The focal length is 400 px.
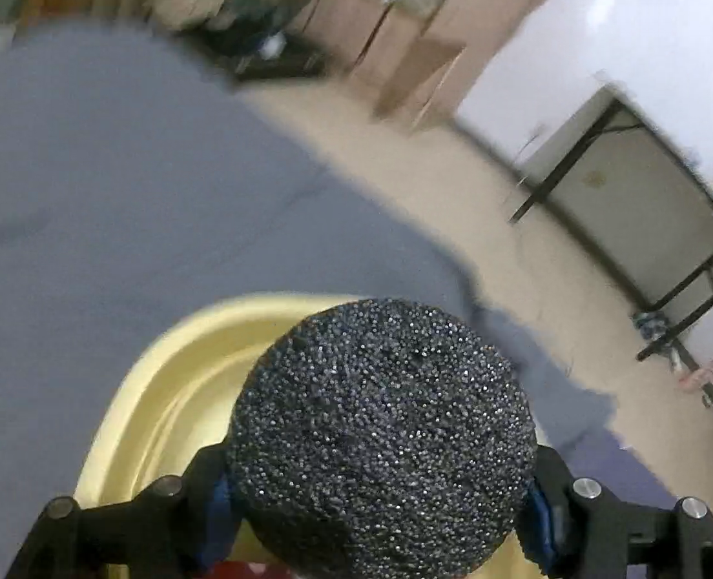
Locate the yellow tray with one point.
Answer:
(153, 392)

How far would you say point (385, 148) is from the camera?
1.579 m

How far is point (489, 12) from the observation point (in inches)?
50.01

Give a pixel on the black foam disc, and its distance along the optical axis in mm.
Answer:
(380, 443), 80 mm

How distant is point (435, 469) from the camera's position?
0.254ft

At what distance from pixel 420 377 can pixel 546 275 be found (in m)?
1.617

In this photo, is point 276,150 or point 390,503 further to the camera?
point 276,150

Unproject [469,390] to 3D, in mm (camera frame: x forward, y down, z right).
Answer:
(86, 23, 26)

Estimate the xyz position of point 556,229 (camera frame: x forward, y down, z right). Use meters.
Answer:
(1.871, -0.320, 1.025)

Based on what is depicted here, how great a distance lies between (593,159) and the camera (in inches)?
65.96

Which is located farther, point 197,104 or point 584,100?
point 584,100

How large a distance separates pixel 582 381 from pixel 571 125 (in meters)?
1.266

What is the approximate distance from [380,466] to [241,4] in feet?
6.594

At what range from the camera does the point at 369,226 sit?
32.6cm

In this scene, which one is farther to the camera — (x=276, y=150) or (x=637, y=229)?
(x=637, y=229)

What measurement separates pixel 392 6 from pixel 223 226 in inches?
66.85

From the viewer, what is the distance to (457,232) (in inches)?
55.08

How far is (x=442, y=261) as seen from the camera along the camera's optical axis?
0.340 meters

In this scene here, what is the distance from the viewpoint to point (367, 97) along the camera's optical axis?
1744 millimetres
